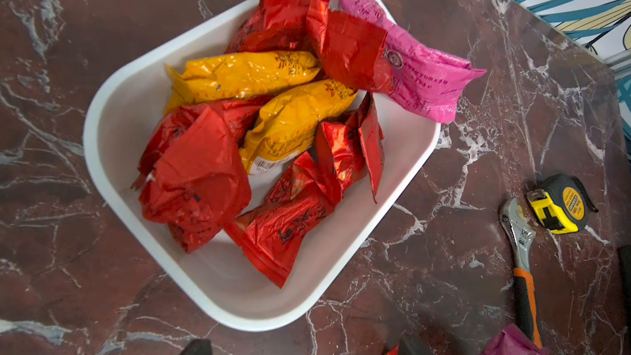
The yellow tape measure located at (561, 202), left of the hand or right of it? Right
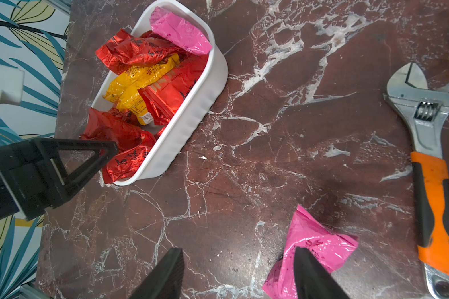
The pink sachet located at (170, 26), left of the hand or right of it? Left
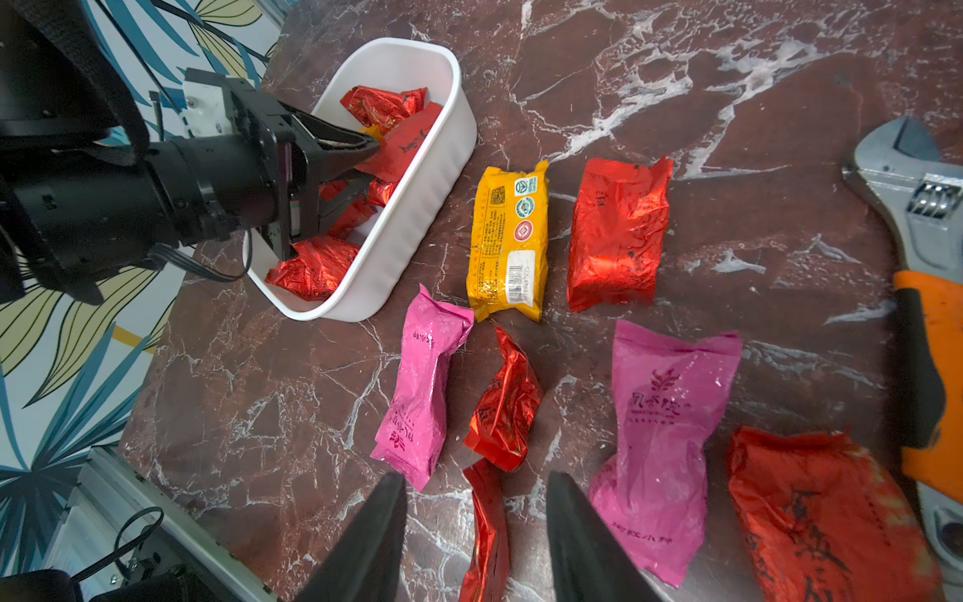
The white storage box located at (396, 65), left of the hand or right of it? Left
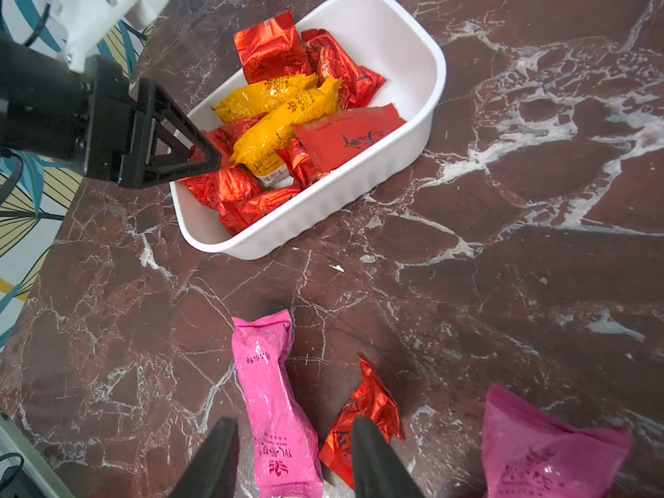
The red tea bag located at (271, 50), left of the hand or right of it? Left
